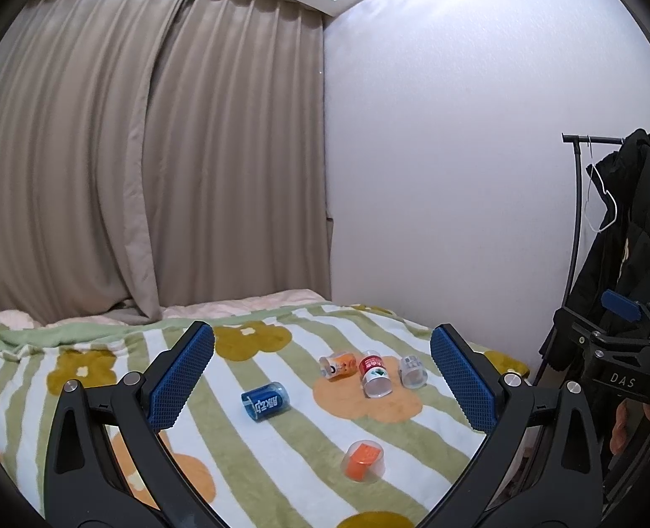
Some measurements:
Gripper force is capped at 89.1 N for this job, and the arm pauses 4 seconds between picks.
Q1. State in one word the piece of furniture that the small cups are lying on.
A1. Bed

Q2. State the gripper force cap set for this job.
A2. The gripper force is capped at 89.1 N.

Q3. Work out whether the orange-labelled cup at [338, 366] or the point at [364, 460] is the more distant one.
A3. orange-labelled cup

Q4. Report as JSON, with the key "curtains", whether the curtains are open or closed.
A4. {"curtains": "closed"}

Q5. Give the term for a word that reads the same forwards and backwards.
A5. A palindrome

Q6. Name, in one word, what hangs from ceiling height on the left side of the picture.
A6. Curtains

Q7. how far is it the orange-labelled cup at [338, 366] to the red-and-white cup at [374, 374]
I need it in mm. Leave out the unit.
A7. 102

